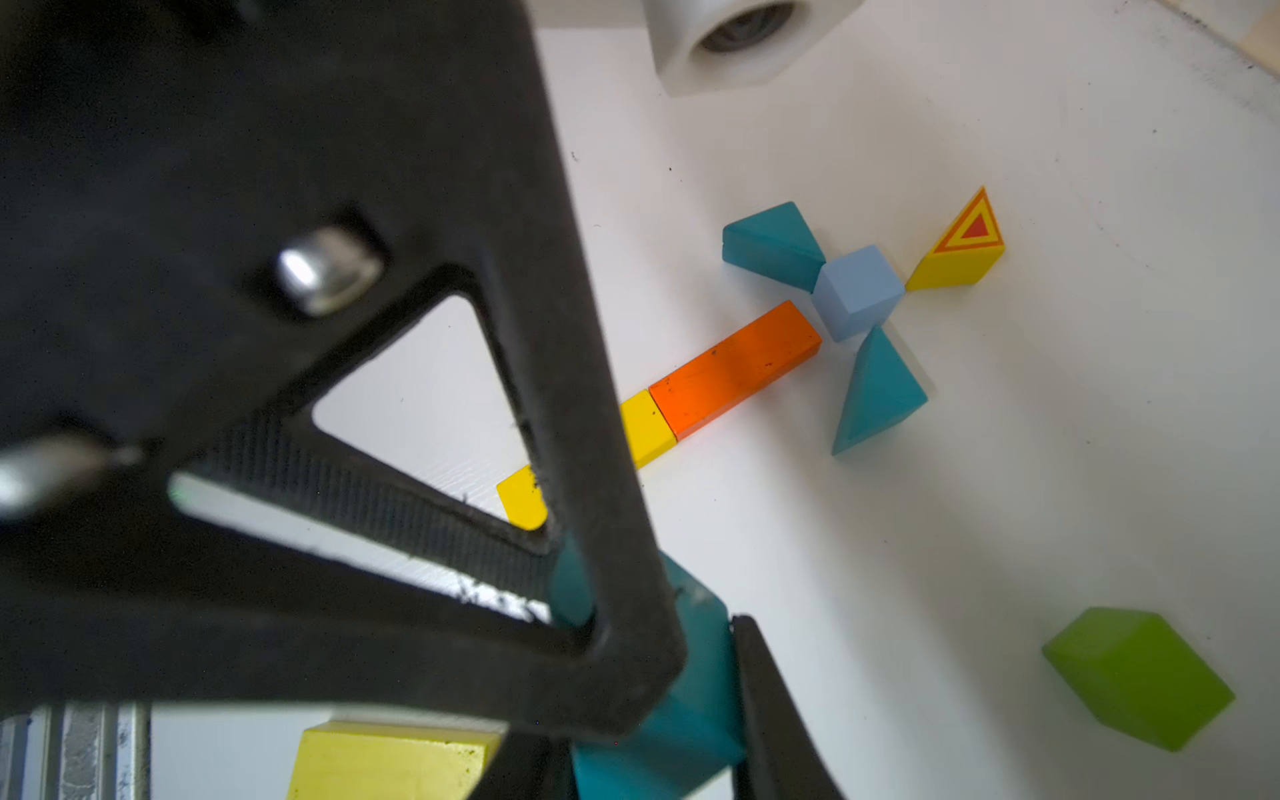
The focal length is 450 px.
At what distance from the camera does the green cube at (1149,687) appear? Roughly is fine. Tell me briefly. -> From the viewpoint of this photo, the green cube at (1149,687) is 16 centimeters away.
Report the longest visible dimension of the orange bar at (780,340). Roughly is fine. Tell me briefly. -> The actual length of the orange bar at (780,340) is close to 9 centimeters.
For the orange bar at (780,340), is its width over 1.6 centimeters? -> yes
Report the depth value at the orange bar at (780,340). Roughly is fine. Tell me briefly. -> In this image, the depth of the orange bar at (780,340) is roughly 24 centimeters.
